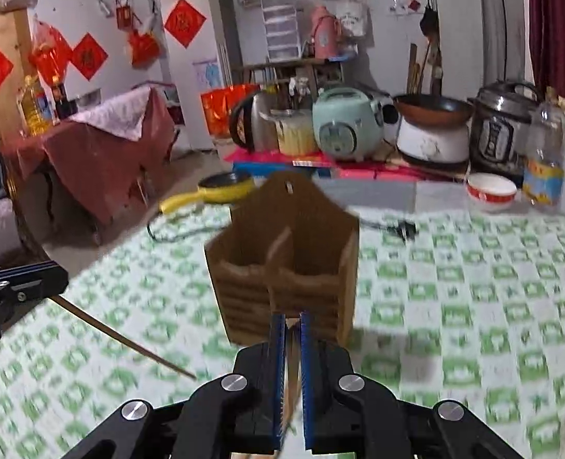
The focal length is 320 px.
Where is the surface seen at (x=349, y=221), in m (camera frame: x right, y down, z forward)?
(0.065, -0.008, 0.305)

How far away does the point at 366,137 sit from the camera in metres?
0.88

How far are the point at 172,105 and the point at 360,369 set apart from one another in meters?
2.96

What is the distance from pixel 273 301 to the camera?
0.31 metres

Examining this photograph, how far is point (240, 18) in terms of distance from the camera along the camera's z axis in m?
2.23

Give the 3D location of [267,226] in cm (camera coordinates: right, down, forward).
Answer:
(-1.6, -0.3, 34.2)

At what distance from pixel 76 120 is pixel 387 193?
1506 millimetres

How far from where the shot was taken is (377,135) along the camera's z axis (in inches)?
35.34

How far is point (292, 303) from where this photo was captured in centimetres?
30.2

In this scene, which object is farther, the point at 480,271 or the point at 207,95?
the point at 207,95

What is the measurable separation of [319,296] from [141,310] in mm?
293

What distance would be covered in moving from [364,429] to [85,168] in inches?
69.31

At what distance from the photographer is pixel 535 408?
0.21 metres

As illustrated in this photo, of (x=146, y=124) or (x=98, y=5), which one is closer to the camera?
(x=146, y=124)

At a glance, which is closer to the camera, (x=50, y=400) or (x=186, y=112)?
(x=50, y=400)

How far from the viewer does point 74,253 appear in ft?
5.44

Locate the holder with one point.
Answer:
[288,266]

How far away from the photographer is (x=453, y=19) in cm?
154.7
